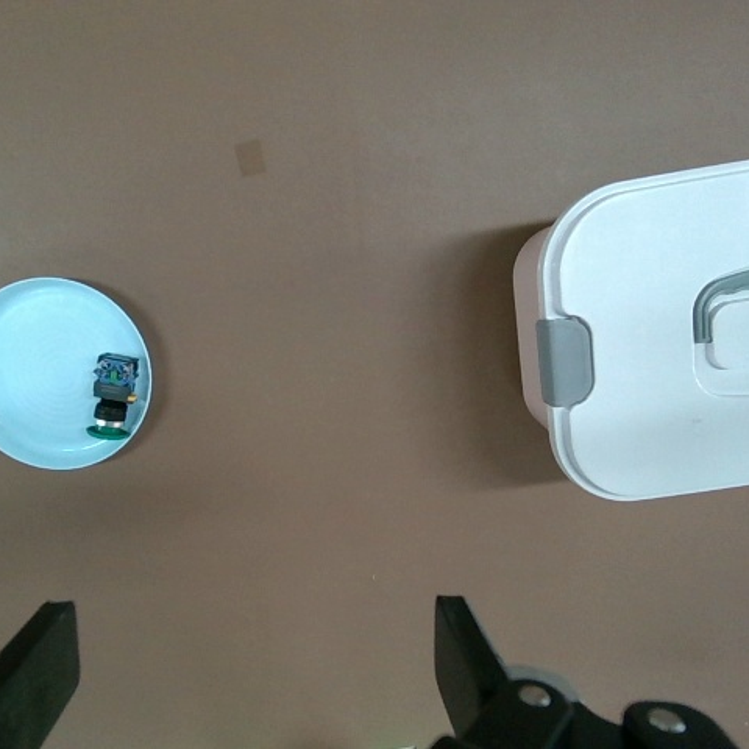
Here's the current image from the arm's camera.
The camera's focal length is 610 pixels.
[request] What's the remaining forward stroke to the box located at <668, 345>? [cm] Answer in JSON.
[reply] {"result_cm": 27.4}
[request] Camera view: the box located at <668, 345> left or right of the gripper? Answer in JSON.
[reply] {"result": "right"}
